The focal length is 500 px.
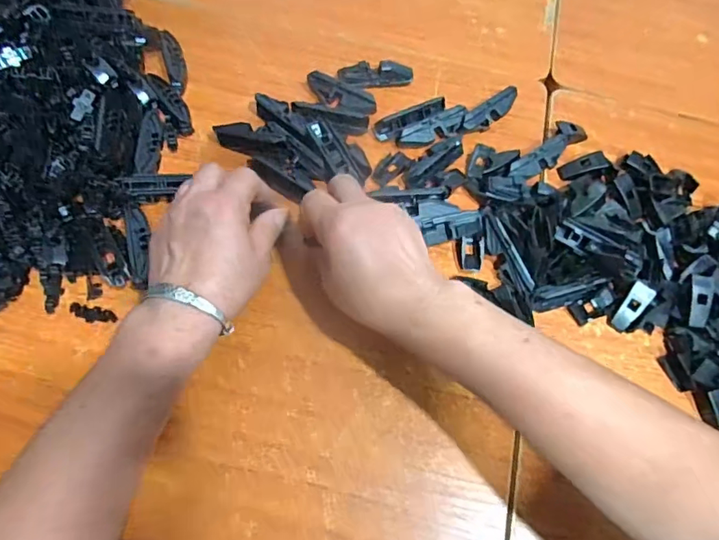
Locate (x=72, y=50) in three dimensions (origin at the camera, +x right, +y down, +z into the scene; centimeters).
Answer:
(-23.9, -18.2, 41.9)

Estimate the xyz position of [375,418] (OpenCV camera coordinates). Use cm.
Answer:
(1.2, 10.9, 36.8)

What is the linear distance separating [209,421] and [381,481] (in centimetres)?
12.8

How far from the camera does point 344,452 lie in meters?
0.357

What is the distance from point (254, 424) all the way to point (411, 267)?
160mm

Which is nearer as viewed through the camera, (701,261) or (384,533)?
(384,533)

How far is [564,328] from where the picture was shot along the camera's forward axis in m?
0.409

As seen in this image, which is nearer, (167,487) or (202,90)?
(167,487)

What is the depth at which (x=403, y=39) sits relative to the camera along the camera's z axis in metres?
0.535

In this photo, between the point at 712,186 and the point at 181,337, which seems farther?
the point at 712,186

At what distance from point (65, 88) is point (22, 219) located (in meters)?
0.109

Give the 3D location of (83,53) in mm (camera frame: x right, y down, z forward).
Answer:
(-233, -182, 424)

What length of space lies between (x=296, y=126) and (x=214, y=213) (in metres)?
0.158

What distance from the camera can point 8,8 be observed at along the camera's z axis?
416 millimetres

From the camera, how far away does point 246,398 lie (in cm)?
36.8

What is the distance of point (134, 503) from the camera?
33.1cm

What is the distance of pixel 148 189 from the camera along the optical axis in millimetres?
431

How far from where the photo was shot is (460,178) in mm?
458

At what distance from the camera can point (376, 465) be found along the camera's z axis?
355mm

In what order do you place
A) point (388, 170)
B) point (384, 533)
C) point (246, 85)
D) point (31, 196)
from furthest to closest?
1. point (246, 85)
2. point (388, 170)
3. point (31, 196)
4. point (384, 533)

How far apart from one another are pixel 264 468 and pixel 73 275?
0.711 ft

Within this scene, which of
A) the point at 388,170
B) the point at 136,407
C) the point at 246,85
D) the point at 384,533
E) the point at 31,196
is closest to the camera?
the point at 136,407

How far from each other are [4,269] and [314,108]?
0.288 metres
